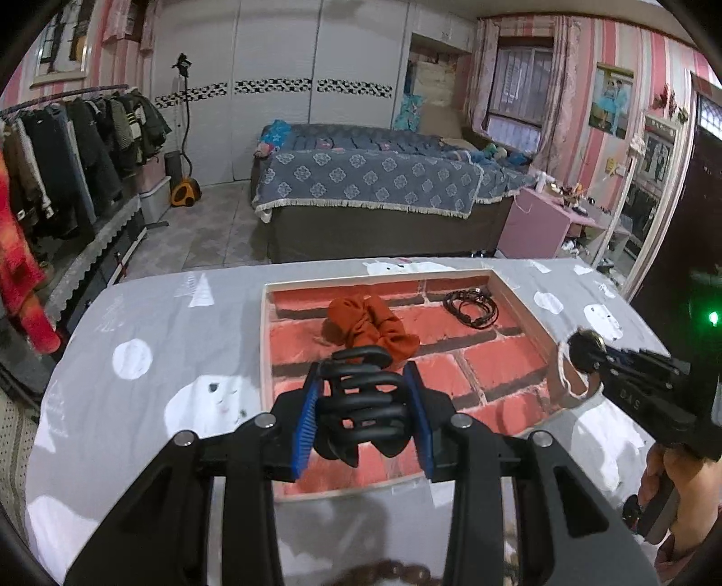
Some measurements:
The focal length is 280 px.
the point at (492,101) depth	2562 millimeters.
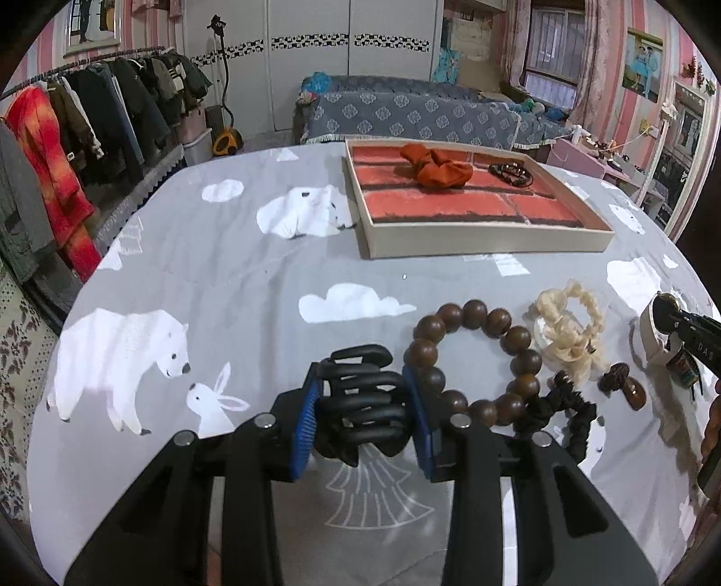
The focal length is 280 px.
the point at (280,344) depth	178 millimeters.
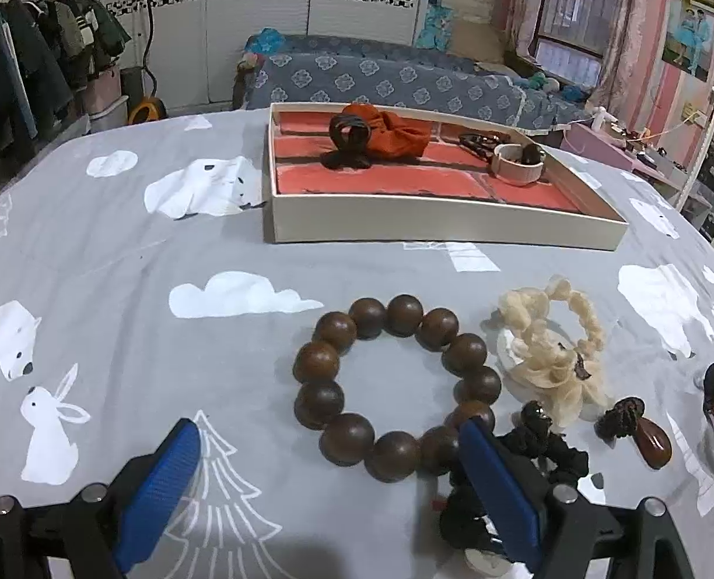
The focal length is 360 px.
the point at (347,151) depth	311 millimeters.
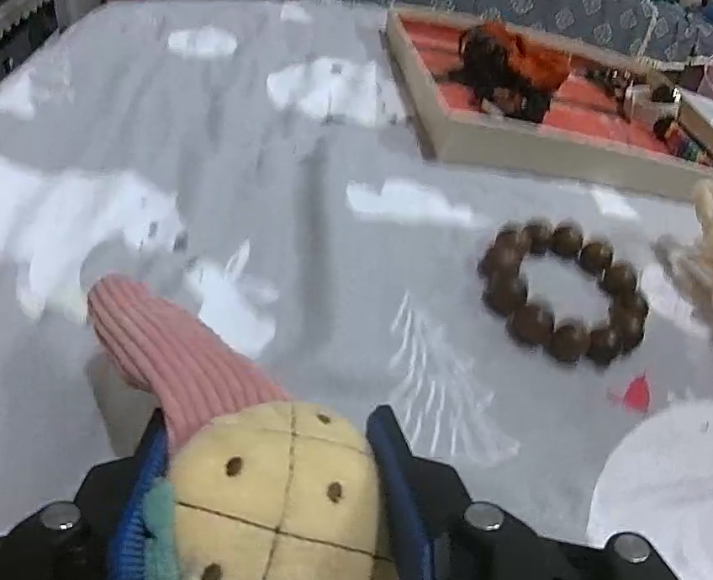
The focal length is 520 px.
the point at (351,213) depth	269 millimeters.
